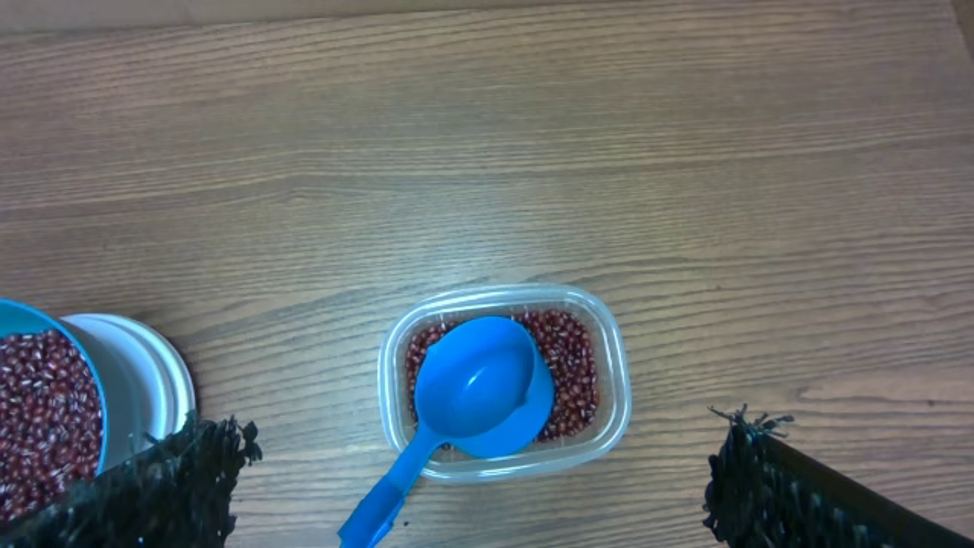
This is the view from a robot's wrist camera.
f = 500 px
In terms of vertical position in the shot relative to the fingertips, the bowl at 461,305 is further up.
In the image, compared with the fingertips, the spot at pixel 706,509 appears lower.
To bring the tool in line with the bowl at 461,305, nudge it left.
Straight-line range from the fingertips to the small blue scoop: 0.19 m.
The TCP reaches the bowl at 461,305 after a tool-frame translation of 0.02 m to the left, 0.08 m down and 0.22 m forward.
